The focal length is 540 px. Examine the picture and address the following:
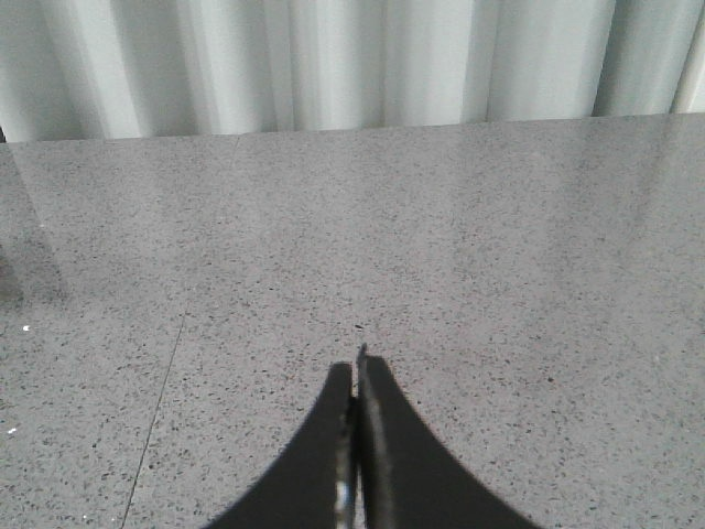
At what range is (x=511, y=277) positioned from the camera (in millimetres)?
420

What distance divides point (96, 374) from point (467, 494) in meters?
0.332

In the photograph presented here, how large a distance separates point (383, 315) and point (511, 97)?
428 mm

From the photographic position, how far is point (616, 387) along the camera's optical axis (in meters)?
0.330

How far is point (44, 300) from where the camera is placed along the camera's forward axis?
408 mm

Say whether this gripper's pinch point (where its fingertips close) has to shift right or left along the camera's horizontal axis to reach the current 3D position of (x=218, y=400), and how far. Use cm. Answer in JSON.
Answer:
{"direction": "left", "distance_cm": 8.1}

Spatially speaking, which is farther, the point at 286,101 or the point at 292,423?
the point at 286,101

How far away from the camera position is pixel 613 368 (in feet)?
1.120

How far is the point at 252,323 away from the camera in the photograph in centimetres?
38.2

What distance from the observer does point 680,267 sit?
42.7 cm

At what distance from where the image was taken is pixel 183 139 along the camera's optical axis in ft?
2.147

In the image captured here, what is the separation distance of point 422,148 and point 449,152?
0.033 m

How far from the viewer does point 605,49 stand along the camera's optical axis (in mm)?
665

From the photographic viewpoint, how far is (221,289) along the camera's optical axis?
415 millimetres

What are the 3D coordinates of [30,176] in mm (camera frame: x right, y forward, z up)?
(-337, 579, 79)

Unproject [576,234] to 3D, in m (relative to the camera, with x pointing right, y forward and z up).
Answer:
(0.195, 0.468, 0.015)

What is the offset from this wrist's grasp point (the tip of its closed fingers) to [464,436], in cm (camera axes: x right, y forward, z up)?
(6.1, 18.6, -7.1)

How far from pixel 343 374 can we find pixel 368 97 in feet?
1.975

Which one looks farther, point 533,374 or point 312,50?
point 312,50

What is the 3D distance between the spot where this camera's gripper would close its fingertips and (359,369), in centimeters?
1.0

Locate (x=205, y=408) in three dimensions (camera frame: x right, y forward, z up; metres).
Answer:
(-0.085, 0.322, -0.092)

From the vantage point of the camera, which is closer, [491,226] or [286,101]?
[491,226]

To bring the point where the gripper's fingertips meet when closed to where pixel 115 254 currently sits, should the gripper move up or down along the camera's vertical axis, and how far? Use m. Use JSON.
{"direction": "up", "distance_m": 0.030}

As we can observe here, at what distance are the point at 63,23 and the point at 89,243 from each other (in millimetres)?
299

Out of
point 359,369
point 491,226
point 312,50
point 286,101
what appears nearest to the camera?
point 359,369

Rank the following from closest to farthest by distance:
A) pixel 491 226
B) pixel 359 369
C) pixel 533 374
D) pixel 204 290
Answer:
pixel 359 369
pixel 533 374
pixel 204 290
pixel 491 226

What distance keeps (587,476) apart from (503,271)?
0.176 m
